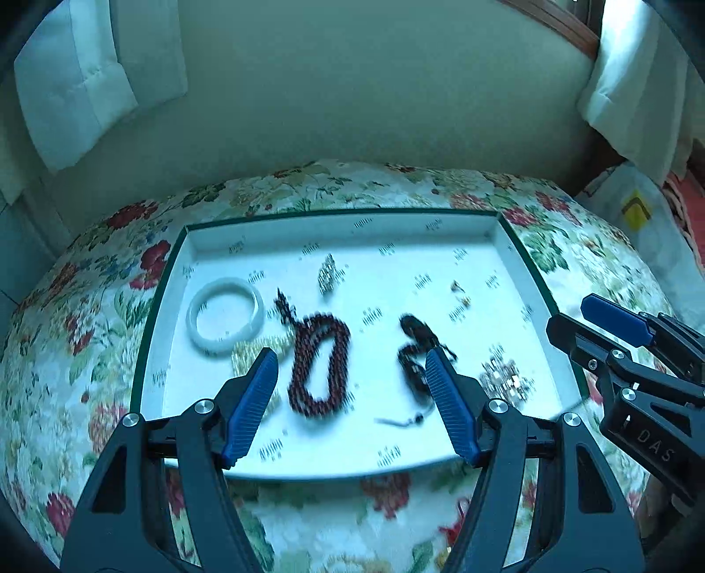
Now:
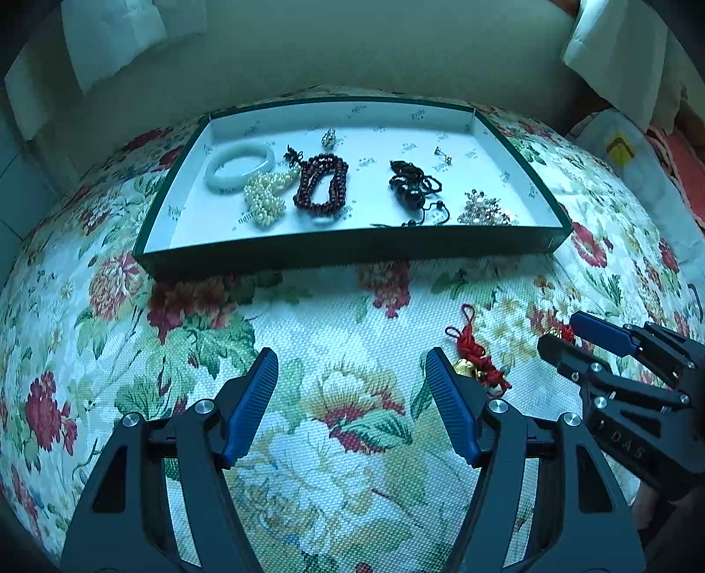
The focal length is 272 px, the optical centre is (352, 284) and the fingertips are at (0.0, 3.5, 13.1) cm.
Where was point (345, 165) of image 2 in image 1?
[346, 333]
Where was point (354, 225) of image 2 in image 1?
[357, 422]
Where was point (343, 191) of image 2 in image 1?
[344, 380]
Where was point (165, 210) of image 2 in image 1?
[149, 378]
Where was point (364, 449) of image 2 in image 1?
out of view
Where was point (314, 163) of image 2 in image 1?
[309, 327]
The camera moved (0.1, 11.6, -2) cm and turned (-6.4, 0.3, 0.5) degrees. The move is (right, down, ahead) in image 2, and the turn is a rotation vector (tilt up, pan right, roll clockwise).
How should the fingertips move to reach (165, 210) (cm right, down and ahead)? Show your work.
Match in image 1: (149, 378)
Lens distortion: too large to triangulate
Estimated depth: about 17.5 cm
Right of the camera: about -15.1 cm
Down from the camera: about -5.9 cm
From the fingertips = (right, down, depth) - fingertips = (-15.1, -5.9, 17.5) - (0.0, 3.5, 13.1) = (-15.1, -9.4, 4.4) cm
Would closing now pinch that exact spot? no
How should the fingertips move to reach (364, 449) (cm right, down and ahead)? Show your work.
Match in image 1: out of view, so can't triangulate
Estimated depth: about 12.1 cm
Right of the camera: about 0.6 cm
Down from the camera: about 8.5 cm
From the fingertips = (right, down, depth) - fingertips = (0.6, 8.5, 12.1) - (0.0, 3.5, 13.1) = (0.6, 5.0, -1.0) cm
Would closing now pinch that exact spot? no
